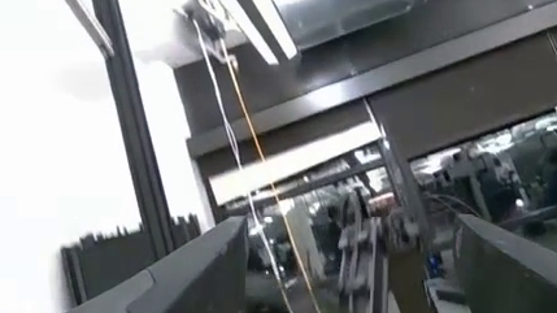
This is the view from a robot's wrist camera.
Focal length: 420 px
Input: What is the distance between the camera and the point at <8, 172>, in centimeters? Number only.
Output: 291.2
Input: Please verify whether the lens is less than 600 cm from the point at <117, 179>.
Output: yes
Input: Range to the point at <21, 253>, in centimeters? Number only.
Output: 277.1
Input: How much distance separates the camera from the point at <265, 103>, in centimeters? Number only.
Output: 392.9
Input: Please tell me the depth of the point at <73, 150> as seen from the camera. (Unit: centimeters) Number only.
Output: 339.7
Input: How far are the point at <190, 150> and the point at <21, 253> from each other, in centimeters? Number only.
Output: 168.6
